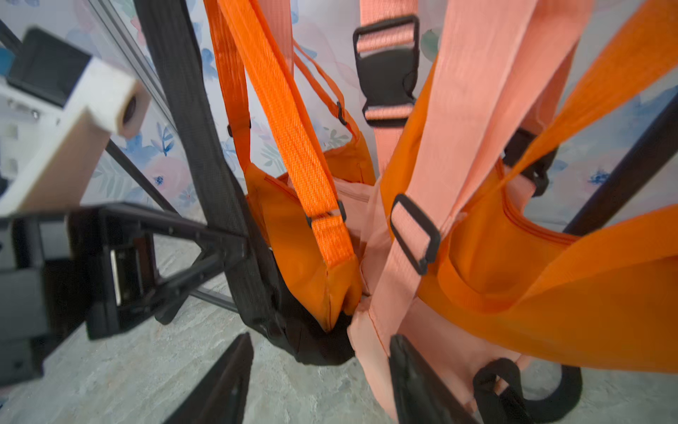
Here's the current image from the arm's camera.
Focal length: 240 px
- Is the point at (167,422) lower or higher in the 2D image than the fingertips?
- Lower.
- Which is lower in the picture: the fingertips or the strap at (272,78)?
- The fingertips.
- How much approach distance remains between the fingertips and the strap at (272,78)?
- 9.0 cm.
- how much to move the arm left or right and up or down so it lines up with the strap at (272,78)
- 3.1 cm left; 9.1 cm up.
